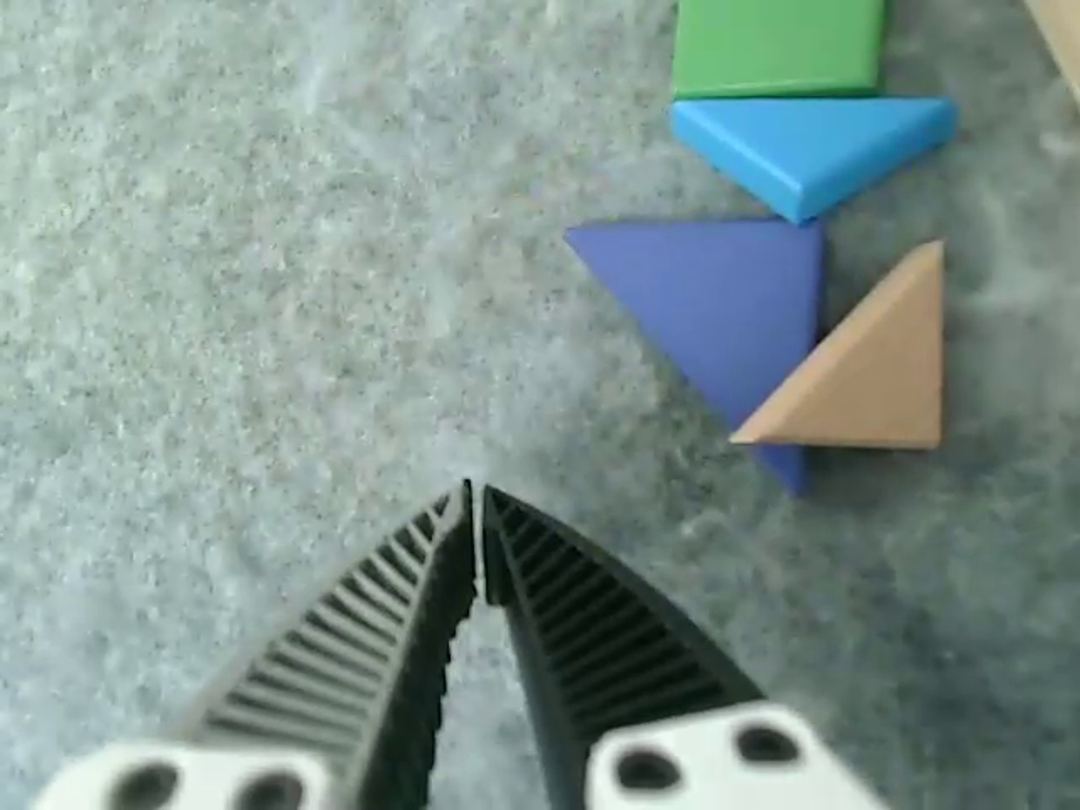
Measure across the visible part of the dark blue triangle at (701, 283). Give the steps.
True size ≈ 2.7 cm
Edge pixels: (646, 334), (773, 220)
Apparent size = √((773 - 646)² + (334 - 220)²) = 171 px
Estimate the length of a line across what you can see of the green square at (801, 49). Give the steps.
True size ≈ 3.2 cm
Edge pixels: (674, 49), (881, 49)
Apparent size = 881 - 674 = 207 px
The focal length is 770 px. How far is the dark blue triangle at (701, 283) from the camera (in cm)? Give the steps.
Distance from the camera = focal length × true size / apparent size = 770 × 2.7 / 171 = 12.2 cm
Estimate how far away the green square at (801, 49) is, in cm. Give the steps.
Distance from the camera = focal length × true size / apparent size = 770 × 3.2 / 207 = 11.9 cm
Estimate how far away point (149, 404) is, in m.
0.159
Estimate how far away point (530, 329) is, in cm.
14.0
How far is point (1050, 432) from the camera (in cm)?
11.9
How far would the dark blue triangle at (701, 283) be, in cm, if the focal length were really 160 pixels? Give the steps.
Distance from the camera = focal length × true size / apparent size = 160 × 2.7 / 171 = 2.5 cm
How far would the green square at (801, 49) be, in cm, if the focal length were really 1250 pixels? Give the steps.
Distance from the camera = focal length × true size / apparent size = 1250 × 3.2 / 207 = 19.3 cm
